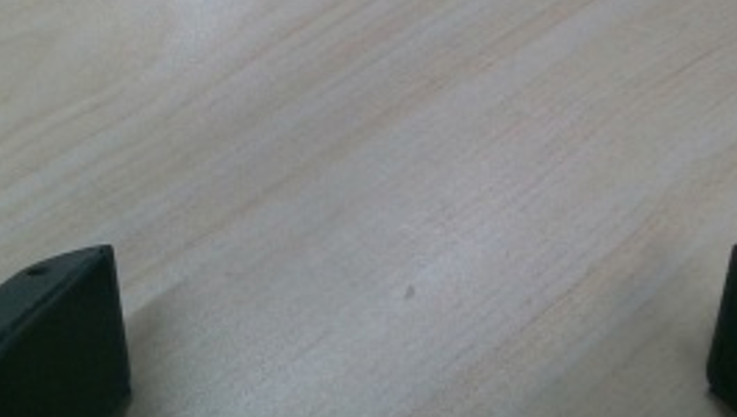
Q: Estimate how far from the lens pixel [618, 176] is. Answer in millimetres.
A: Approximately 124 millimetres.
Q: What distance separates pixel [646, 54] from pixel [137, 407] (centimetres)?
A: Just about 12.9 centimetres.
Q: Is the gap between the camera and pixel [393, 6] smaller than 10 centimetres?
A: no
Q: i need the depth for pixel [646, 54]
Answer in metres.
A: I'd estimate 0.138 metres.
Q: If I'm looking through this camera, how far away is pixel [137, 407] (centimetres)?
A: About 10.1 centimetres from the camera.
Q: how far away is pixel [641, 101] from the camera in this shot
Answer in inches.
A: That's 5.2 inches.
